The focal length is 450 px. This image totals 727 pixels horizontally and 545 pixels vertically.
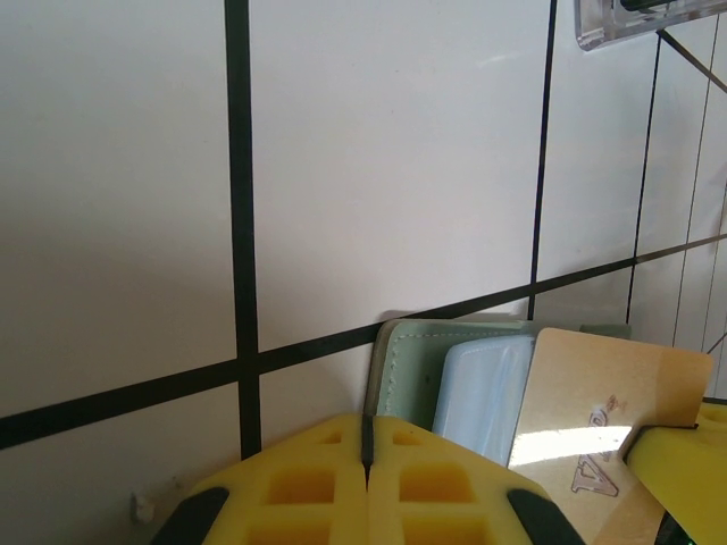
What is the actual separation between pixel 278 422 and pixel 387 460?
0.022 m

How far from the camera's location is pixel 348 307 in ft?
0.294

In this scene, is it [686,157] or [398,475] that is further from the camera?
[686,157]

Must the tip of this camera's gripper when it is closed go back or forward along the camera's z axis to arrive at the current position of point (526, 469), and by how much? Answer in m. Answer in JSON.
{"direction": "forward", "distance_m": 0.038}

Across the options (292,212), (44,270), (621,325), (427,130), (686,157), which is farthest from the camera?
(686,157)

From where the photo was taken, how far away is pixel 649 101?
0.634ft

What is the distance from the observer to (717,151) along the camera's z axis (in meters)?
0.297

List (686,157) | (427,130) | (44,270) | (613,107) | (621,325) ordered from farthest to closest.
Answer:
(686,157), (621,325), (613,107), (427,130), (44,270)

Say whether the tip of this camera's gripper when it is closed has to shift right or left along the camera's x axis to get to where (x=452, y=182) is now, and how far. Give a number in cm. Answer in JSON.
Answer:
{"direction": "right", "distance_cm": 2.0}

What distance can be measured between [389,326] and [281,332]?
2.6 cm

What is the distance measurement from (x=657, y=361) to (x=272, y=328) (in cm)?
11.7

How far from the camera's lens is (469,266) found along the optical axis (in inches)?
4.59

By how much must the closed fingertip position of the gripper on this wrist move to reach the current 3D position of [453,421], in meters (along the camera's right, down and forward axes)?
(0.020, 0.000, 0.011)

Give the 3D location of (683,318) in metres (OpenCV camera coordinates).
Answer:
(0.214, 0.029, 0.296)

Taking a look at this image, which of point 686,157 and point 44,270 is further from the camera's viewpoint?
point 686,157

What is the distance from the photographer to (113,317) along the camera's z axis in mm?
60

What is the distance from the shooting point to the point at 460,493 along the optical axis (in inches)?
2.74

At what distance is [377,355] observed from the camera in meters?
0.096

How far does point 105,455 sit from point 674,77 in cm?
26.7

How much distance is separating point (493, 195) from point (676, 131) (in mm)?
174

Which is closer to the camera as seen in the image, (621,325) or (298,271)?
(298,271)

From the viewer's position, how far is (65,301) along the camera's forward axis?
56 mm

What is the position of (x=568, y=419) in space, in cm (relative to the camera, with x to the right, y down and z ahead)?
(6.1, 4.3, 13.2)

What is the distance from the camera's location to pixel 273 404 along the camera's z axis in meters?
0.080

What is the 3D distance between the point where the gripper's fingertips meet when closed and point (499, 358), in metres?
0.041

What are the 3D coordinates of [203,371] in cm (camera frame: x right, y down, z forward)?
(-2.5, 1.5, 7.0)
